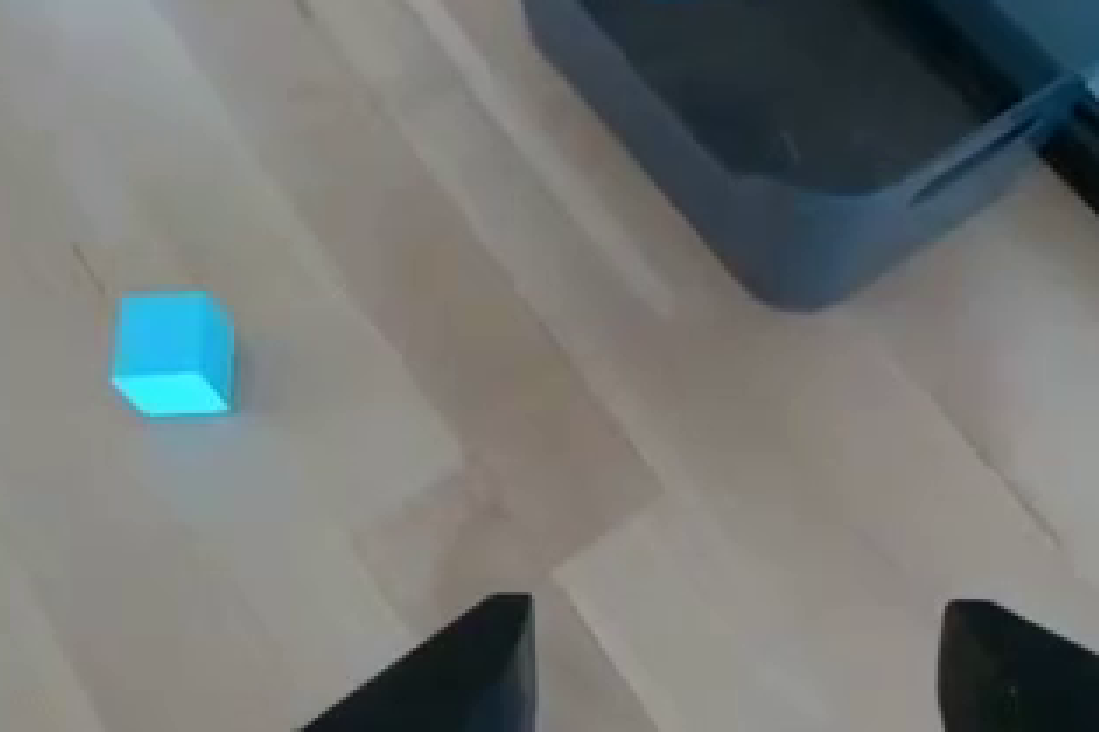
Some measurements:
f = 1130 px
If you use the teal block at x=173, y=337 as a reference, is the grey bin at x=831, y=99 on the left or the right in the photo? right
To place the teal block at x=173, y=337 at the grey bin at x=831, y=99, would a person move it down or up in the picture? up
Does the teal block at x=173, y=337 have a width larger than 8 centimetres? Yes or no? no
